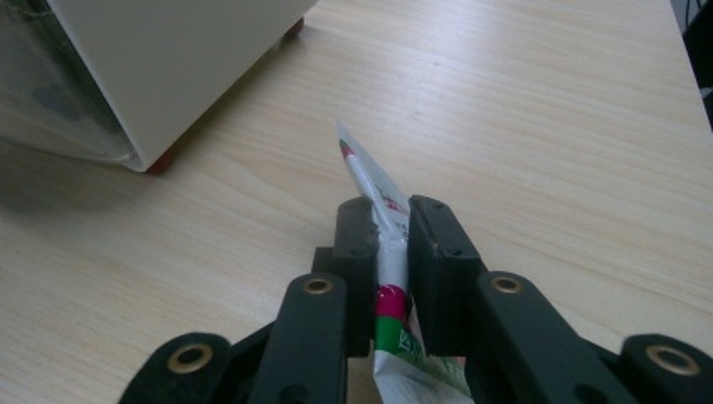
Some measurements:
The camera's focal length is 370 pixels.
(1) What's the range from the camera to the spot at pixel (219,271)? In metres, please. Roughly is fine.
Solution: 0.13
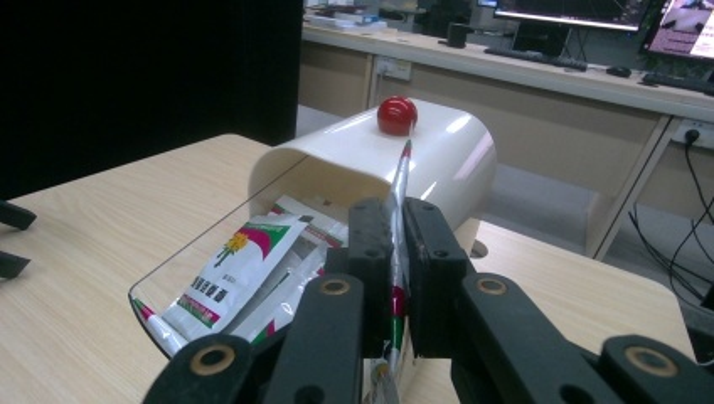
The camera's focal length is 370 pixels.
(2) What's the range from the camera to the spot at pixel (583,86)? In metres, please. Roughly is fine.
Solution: 1.27
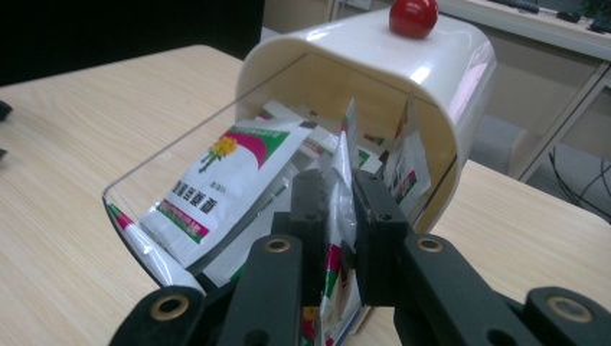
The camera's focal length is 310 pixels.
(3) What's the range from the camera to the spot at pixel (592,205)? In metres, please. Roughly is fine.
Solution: 1.49
